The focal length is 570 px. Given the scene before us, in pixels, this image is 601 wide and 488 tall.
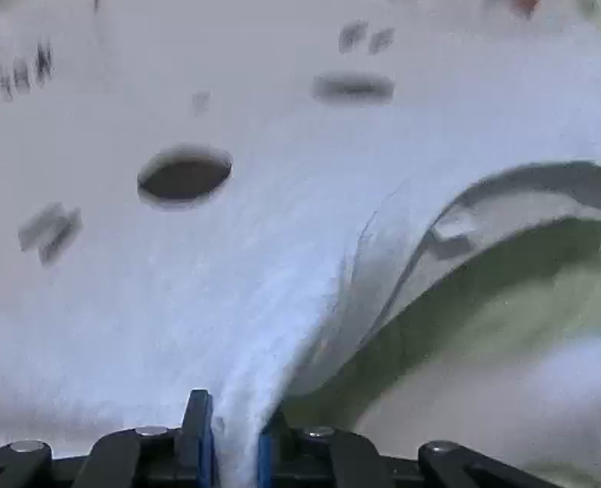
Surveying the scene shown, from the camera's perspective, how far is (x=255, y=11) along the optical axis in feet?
1.52

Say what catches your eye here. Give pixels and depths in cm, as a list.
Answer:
- white shirt (83, 276): 29.9 cm

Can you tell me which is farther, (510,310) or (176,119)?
(176,119)

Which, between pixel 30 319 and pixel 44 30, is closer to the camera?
pixel 30 319

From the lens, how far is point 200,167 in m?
0.35

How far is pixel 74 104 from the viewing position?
385mm

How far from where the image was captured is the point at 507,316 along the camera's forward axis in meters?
0.30

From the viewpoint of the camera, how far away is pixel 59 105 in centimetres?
38.4

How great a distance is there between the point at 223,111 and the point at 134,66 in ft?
0.30

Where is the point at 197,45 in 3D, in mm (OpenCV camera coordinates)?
(-78, -158, 430)

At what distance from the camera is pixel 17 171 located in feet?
1.14

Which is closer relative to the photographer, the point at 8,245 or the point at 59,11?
the point at 8,245

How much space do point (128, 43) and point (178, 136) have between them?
0.12 m

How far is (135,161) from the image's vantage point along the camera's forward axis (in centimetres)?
35.3

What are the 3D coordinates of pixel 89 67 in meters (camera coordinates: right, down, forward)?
(-0.160, -0.139, 0.409)

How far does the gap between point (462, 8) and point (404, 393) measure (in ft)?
1.30

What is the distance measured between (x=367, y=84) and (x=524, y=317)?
0.20 m

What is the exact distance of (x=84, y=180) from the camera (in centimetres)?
34.3
